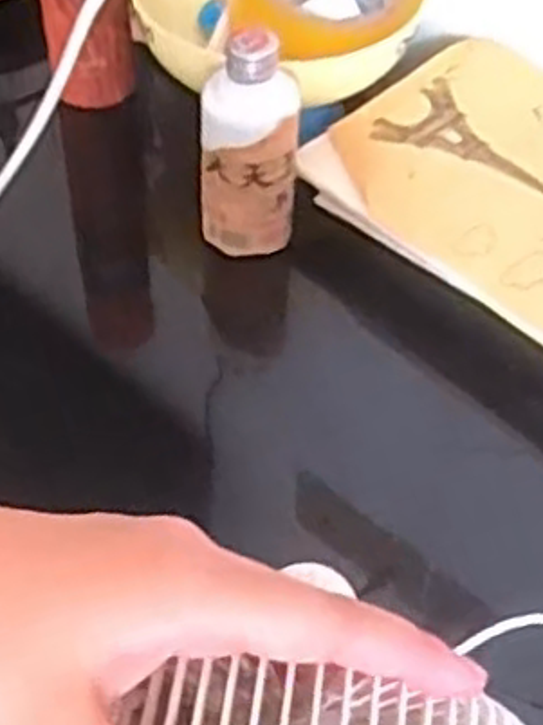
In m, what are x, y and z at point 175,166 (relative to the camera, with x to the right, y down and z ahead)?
(-0.074, -0.143, 0.851)

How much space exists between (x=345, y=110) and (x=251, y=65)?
0.105m

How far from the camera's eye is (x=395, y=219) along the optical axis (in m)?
0.622

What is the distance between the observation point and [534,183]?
633 millimetres

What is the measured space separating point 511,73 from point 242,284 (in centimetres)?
20.4

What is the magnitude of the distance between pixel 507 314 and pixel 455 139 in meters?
0.132

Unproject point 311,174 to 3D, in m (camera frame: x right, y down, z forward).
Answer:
(0.021, -0.105, 0.653)

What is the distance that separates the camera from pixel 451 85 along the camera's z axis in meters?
0.692

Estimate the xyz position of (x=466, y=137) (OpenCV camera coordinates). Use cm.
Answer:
(11.0, -12.4, 66.0)

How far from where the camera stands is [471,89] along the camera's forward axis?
688 mm

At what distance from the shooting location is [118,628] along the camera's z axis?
234mm

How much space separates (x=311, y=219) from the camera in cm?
70.1

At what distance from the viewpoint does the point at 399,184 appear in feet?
2.077

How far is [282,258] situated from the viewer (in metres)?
0.720

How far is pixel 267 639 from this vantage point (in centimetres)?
24.6
